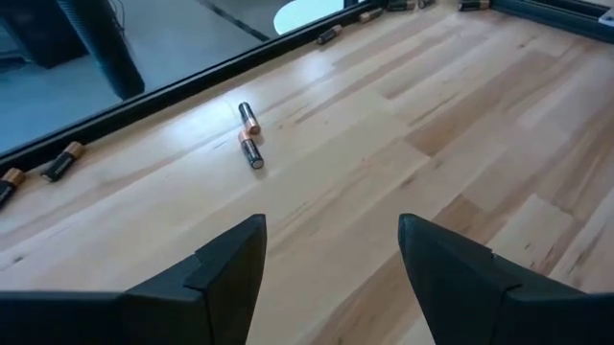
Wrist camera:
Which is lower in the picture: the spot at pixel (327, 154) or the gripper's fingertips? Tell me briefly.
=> In the picture, the gripper's fingertips appear lower than the spot at pixel (327, 154).
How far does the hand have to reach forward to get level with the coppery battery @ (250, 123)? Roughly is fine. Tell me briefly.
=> Around 25 cm to go.
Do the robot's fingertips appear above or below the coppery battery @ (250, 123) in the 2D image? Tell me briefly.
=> The robot's fingertips appear below the coppery battery @ (250, 123) in the 2D image.
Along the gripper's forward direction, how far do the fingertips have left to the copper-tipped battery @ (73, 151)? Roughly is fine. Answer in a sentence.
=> It's 22 cm.
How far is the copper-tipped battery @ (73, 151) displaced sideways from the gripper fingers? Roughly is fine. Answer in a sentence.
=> I'd say 27 cm to the left.
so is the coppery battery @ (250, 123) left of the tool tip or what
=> Yep
